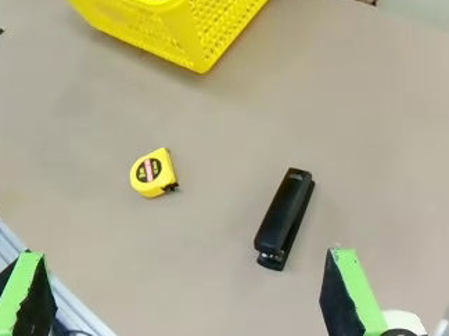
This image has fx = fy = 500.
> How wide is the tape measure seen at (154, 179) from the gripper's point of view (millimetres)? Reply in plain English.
The width across the tape measure seen at (154, 179) works out to 60 mm.
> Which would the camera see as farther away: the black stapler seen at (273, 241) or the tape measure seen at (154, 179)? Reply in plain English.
Of the black stapler seen at (273, 241) and the tape measure seen at (154, 179), the camera is farther from the tape measure.
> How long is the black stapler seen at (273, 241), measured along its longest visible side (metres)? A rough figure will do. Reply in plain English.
The actual length of the black stapler seen at (273, 241) is close to 0.12 m.
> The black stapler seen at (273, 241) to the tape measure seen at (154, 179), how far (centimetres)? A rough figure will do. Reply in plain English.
As the crow flies, the black stapler seen at (273, 241) to the tape measure seen at (154, 179) is 19 cm.
